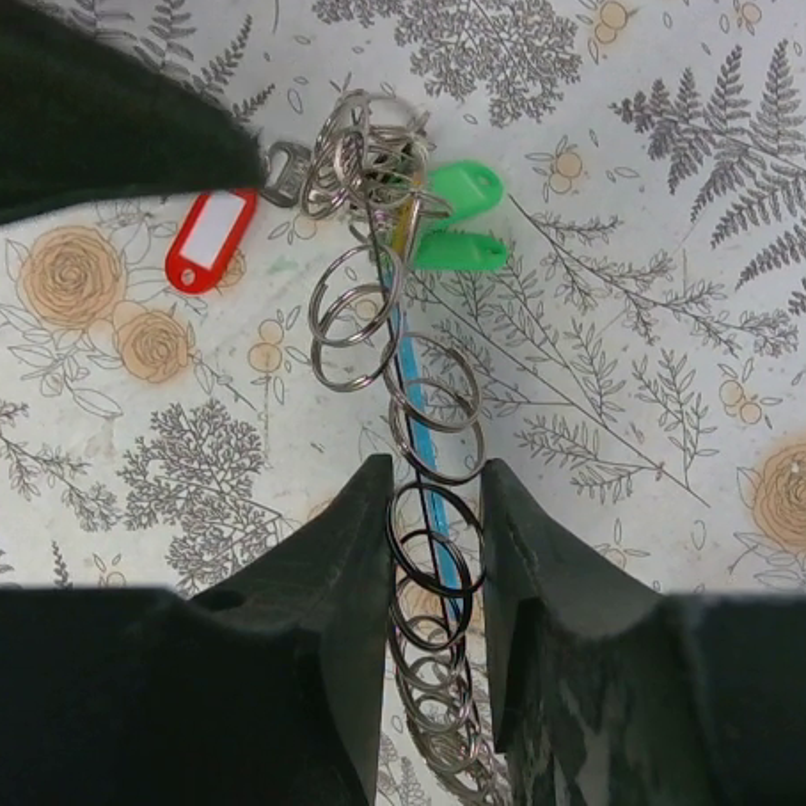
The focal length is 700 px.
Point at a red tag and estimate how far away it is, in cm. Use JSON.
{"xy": [199, 254], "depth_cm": 25.6}
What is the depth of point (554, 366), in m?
0.259
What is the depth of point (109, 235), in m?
0.260
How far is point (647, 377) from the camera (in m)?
0.259
